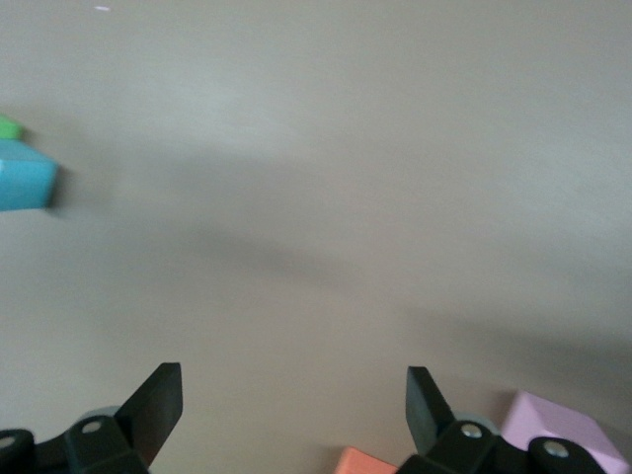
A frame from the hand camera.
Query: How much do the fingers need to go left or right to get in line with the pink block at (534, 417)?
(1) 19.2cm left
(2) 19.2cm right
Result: 2
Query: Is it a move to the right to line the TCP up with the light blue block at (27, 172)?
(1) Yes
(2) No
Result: 2
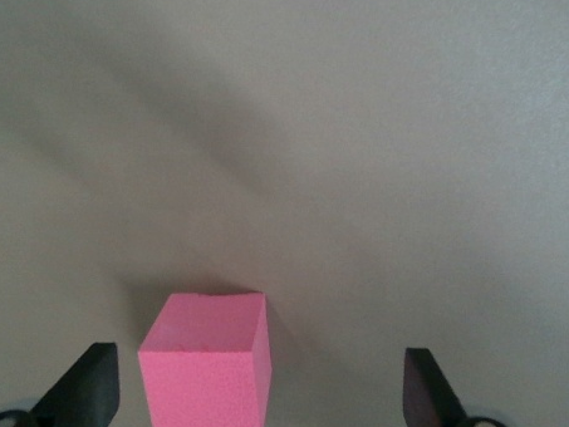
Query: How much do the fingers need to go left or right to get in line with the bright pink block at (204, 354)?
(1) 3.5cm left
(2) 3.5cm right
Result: 1
